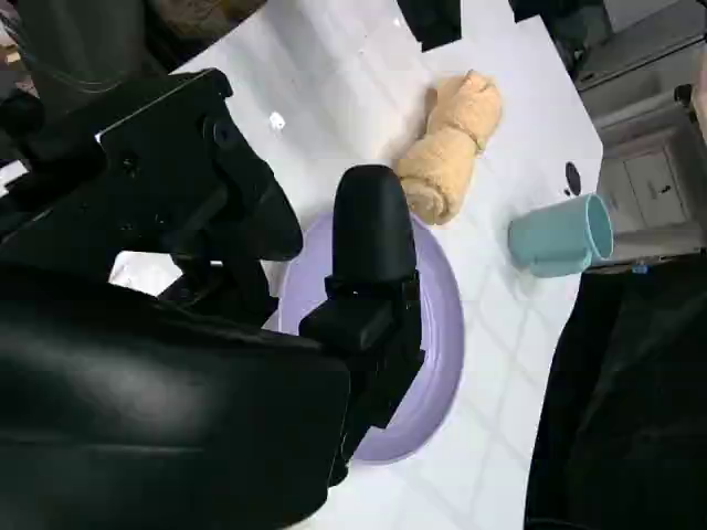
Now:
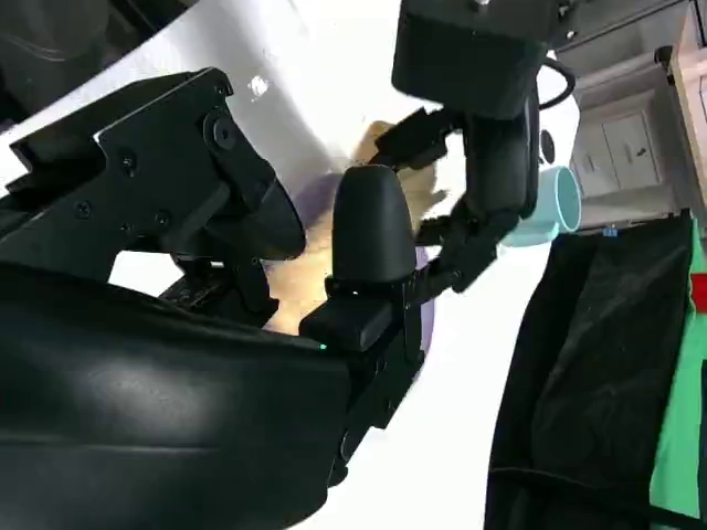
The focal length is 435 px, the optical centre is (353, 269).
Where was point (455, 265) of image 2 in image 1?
moved
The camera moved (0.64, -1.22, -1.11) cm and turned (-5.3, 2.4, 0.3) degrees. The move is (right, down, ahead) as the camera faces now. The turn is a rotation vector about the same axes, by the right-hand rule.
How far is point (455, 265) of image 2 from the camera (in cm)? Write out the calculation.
Match in image 1: it moved, so can't triangulate
Estimated depth ≈ 24.7 cm
